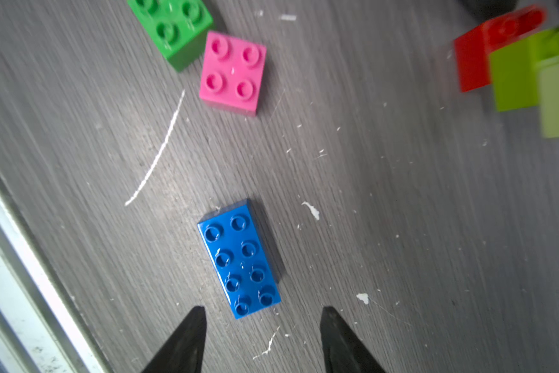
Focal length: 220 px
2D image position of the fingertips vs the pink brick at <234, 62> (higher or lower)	lower
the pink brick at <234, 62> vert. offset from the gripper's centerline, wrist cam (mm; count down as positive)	-95
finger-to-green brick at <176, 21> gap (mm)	141
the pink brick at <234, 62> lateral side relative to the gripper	left
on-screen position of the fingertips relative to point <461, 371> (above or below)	above
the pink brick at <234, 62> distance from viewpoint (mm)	112
